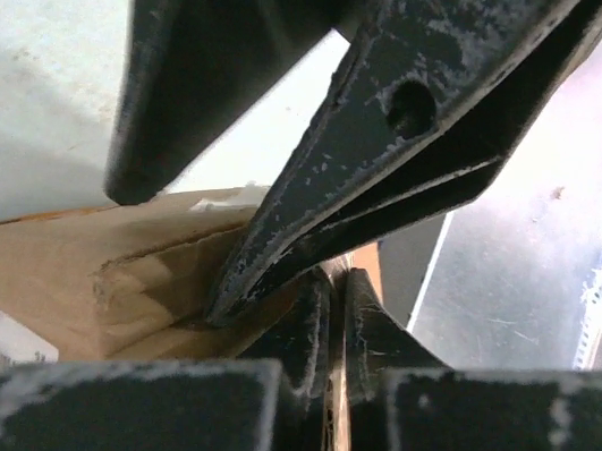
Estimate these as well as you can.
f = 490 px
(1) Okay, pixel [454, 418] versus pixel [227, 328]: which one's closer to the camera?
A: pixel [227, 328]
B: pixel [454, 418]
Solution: B
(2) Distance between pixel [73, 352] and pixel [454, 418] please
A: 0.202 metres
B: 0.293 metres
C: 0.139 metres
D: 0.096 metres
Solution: D
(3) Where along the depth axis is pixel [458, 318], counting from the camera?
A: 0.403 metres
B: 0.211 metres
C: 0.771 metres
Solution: A
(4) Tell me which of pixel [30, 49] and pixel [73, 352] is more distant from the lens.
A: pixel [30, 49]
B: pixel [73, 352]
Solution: A
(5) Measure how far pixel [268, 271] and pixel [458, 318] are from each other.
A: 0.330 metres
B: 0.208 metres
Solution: A
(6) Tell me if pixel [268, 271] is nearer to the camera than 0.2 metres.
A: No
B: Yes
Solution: B
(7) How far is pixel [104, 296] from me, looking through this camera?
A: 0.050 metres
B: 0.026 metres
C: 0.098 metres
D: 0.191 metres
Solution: C
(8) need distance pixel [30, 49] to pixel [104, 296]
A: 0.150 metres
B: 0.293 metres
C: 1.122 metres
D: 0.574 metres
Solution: A
